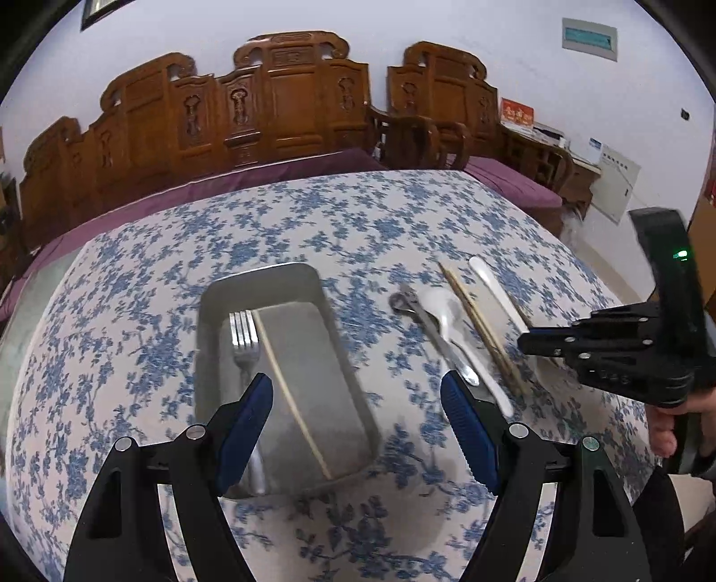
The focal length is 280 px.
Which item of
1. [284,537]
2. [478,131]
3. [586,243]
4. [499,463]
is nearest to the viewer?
[499,463]

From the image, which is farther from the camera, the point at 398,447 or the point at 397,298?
the point at 397,298

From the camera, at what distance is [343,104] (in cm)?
100.9

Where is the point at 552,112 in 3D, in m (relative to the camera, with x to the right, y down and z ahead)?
(1.340, -1.324, 1.180)

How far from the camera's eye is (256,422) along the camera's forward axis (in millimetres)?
96

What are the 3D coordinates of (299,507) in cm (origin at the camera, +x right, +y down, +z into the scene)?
(-4.4, 15.1, 16.2)

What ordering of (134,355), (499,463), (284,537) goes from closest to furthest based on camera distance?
(499,463) → (284,537) → (134,355)

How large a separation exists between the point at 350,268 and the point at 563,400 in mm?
303

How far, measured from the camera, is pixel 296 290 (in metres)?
0.29

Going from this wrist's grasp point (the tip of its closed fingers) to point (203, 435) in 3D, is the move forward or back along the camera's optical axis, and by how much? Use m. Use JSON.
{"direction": "back", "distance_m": 0.061}

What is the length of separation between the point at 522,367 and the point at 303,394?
0.737ft

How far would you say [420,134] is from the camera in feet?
2.35

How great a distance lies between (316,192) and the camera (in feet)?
1.74

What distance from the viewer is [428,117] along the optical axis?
1130mm

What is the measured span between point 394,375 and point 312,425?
0.286 ft

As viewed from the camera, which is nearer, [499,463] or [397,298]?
[499,463]

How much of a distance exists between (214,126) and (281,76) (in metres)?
0.37

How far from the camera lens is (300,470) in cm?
18.3

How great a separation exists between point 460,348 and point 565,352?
129 millimetres

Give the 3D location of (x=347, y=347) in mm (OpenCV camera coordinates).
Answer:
(-11, 42, 270)

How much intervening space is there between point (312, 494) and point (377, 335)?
0.548 feet

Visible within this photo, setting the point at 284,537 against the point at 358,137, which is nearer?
the point at 284,537

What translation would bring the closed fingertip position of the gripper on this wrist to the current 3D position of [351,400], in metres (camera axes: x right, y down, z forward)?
(-0.006, 0.048, 0.097)

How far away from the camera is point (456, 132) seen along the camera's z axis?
2.356 ft

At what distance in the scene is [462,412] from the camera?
0.09 metres

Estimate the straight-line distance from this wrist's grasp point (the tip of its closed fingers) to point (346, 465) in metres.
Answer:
0.11

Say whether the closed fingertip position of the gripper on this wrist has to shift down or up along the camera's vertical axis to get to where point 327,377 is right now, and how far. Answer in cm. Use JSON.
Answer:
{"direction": "down", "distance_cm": 3.1}
